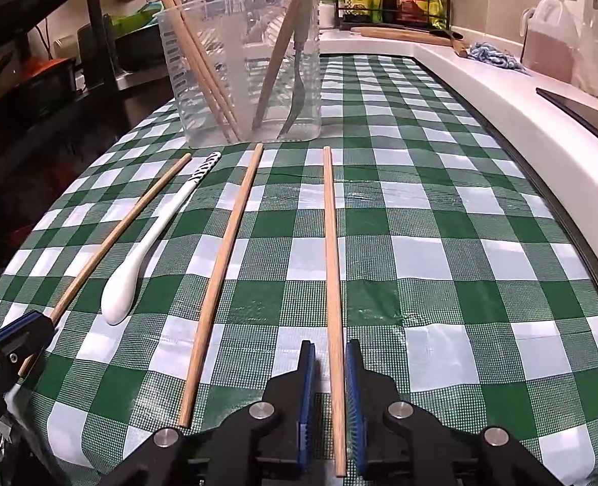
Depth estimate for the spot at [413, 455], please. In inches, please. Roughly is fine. Depth: 2 inches.
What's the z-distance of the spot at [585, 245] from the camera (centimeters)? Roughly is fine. 14 centimeters from the camera.
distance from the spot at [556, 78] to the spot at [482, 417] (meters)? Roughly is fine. Somewhere around 0.83 meters.
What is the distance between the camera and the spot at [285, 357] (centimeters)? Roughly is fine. Approximately 13 centimeters.
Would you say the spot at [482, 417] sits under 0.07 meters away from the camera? No.
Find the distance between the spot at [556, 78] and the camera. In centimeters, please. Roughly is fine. Looks like 48 centimeters.
